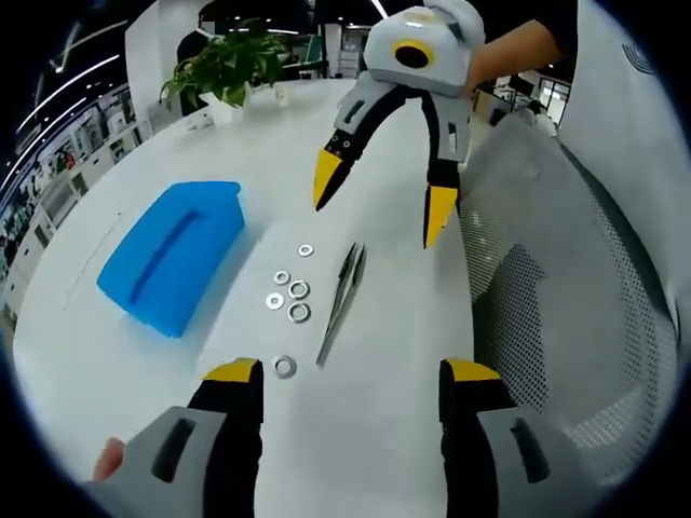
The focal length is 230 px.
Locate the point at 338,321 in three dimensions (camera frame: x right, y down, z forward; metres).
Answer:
(-0.009, 0.049, 0.177)

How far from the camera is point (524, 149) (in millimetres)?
212

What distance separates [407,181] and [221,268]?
273mm

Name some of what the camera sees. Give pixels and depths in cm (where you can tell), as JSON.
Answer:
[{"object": "tweezers", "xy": [340, 289], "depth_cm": 19.7}, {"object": "grey mesh chair", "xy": [540, 271]}]

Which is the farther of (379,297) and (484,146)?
(484,146)

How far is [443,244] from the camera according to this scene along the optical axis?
9.30 inches

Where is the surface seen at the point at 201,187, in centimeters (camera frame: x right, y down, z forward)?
(-17.6, -8.7, 21.9)

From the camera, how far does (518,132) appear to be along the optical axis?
0.710 ft

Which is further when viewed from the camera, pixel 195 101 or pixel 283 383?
pixel 195 101

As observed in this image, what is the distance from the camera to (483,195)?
0.281 metres

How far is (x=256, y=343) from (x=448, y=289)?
0.574ft

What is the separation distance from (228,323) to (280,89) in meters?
0.785

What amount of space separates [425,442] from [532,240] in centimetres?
22.7

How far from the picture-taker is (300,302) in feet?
0.609

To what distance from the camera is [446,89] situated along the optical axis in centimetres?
12.3

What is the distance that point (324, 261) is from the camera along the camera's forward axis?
8.50 inches

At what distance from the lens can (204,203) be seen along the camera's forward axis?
237mm

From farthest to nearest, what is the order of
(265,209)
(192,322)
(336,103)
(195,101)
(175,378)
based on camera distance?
(336,103), (195,101), (265,209), (192,322), (175,378)
